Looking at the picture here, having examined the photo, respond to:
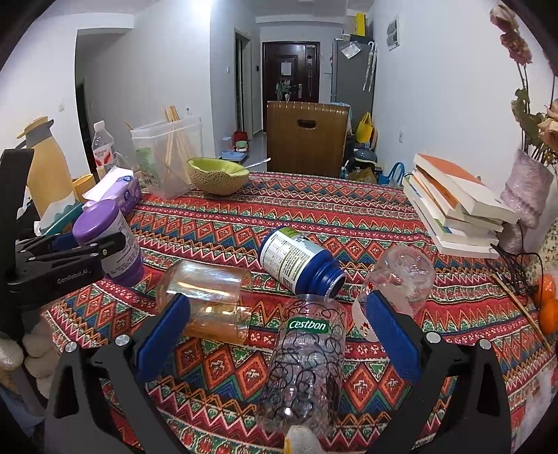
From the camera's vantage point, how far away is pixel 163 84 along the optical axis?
6.777 feet

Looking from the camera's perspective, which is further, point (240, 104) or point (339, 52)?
point (240, 104)

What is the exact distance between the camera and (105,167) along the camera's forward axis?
412 mm

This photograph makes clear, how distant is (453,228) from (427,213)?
0.07m

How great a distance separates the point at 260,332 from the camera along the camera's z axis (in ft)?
0.69

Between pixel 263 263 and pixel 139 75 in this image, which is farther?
pixel 139 75

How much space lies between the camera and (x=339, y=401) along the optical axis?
0.375 ft

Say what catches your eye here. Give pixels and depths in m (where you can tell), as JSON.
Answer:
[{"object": "blue jar", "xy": [299, 262], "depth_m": 0.219}, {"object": "clear glass", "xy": [401, 279]}, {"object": "tablecloth", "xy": [349, 217], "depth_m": 0.395}, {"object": "clear Cestbon bottle", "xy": [307, 353]}, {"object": "amber glass", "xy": [209, 300]}]

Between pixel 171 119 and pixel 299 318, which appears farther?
pixel 171 119

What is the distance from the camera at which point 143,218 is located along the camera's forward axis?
386mm

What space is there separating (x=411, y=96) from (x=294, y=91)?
3.29 meters

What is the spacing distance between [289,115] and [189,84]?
2033 millimetres

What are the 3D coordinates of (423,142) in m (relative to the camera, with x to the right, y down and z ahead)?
(0.912, -0.541, 1.061)

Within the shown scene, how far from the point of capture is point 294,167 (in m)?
1.01

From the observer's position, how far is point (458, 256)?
0.958ft

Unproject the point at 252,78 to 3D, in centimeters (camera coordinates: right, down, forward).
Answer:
(-48.9, -281.1, 335.6)

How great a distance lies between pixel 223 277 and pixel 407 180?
52.1 cm

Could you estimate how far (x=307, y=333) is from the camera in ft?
0.50
